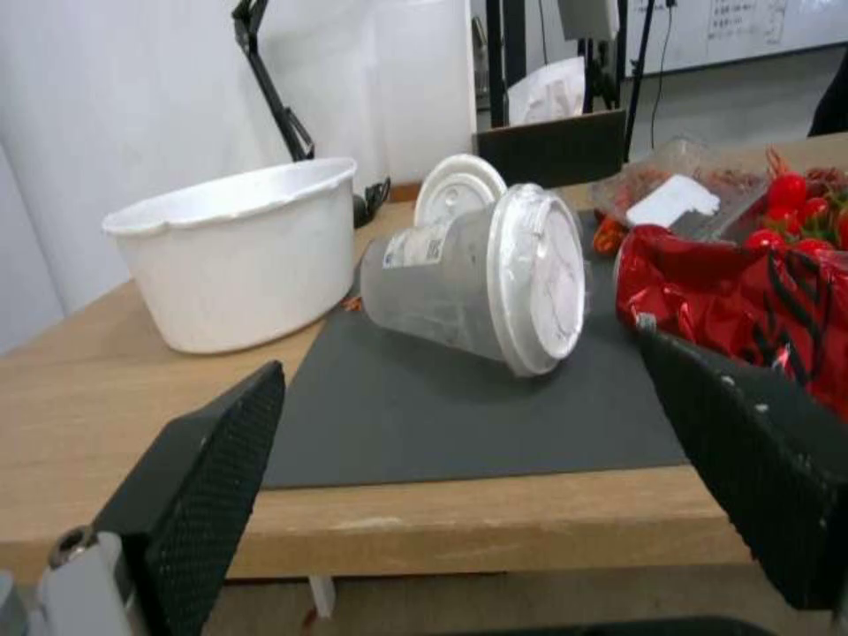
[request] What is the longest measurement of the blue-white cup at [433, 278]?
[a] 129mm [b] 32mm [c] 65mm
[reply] a
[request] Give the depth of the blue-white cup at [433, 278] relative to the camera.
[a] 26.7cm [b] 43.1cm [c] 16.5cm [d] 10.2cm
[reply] a
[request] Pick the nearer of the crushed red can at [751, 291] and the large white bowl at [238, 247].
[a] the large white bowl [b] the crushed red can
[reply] b
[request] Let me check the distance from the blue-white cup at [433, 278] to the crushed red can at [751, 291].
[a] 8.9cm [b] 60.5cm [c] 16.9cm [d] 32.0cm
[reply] c
